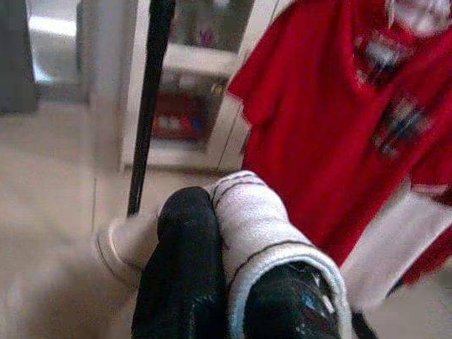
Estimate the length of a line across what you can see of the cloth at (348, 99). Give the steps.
Physical span ≈ 35.6 cm
Opposite edges: (276, 19), (424, 184)
Span in the image = √((424 − 276)² + (184 − 19)²) = 222 px
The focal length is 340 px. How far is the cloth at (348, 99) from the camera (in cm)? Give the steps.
Distance from the camera = focal length × physical span / span in the image = 340 × 35.6 / 222 = 54.5 cm
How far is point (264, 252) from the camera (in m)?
0.062
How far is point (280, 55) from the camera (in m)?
0.569
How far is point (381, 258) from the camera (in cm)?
72.8
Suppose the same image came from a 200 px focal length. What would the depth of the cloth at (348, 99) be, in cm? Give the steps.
Distance from the camera = focal length × physical span / span in the image = 200 × 35.6 / 222 = 32.1 cm
